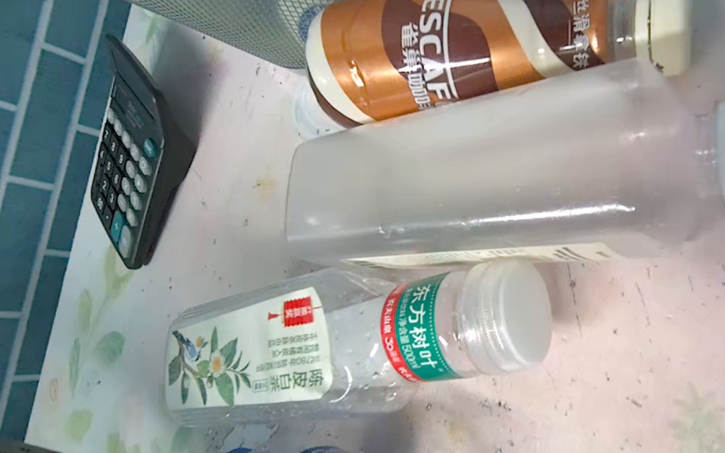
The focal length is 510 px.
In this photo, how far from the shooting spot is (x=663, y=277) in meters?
0.18

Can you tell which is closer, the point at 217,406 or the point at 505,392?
the point at 505,392

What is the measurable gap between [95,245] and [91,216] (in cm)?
3.3

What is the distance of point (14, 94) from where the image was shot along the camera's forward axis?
612 millimetres

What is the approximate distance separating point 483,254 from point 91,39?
578 millimetres

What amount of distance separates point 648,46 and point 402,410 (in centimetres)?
19.5

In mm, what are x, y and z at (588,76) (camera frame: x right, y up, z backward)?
(74, 47, -158)

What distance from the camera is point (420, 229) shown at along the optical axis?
0.20m

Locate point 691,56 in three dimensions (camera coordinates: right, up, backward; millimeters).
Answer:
(131, 65, -182)

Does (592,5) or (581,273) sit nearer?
(592,5)

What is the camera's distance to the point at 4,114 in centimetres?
60.9

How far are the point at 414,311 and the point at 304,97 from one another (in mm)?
209

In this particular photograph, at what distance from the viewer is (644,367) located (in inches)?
6.94

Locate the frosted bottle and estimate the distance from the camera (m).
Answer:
(492, 183), 0.178 m

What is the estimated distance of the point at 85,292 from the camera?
0.56 m

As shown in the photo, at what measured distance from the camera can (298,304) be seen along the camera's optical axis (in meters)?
0.24

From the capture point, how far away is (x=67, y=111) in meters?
0.64
